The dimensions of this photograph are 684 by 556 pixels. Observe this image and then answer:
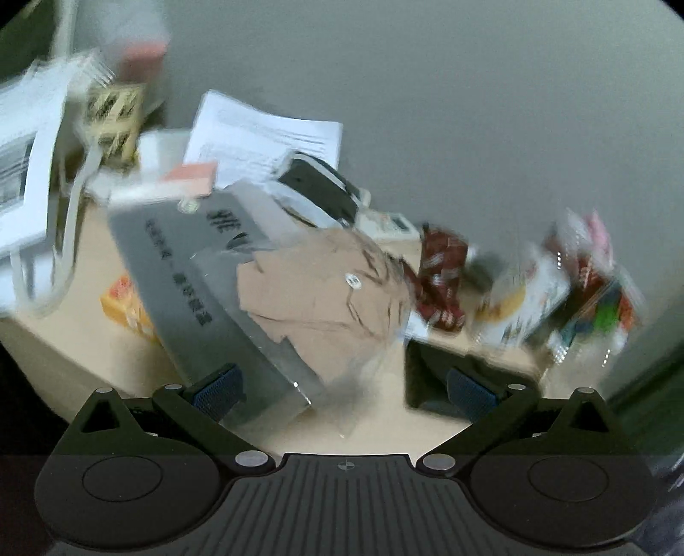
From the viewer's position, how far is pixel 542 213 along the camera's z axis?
45.1 cm

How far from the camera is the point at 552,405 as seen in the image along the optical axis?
81 mm

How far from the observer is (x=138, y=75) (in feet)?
0.87

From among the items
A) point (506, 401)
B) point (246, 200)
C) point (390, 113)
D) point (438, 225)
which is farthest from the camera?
point (438, 225)

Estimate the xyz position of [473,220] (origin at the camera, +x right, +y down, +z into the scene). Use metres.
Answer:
(0.208, -0.121, 0.484)

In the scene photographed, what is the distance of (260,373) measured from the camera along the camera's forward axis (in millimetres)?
169

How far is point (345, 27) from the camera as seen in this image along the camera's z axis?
31.3 cm

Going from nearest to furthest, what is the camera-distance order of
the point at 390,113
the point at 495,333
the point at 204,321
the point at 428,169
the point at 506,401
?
the point at 506,401 < the point at 204,321 < the point at 495,333 < the point at 390,113 < the point at 428,169

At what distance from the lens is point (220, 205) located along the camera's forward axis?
237mm

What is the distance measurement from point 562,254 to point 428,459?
0.30 metres

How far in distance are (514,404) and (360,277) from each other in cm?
15.7

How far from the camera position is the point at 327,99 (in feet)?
1.27

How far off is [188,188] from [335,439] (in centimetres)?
22.8

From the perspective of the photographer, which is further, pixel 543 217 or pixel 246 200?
pixel 543 217

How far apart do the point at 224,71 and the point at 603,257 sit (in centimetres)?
62.2

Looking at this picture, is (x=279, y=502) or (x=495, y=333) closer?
(x=279, y=502)

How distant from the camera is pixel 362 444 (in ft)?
0.67

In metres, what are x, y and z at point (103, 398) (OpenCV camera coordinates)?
(-0.076, 0.032, 0.074)

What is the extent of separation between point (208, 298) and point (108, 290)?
0.294 ft

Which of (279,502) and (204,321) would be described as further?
(204,321)

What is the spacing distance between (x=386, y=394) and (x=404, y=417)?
0.077 feet

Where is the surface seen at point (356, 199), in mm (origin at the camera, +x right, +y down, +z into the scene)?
(12, -116, 375)

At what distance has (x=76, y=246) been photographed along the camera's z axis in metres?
0.21
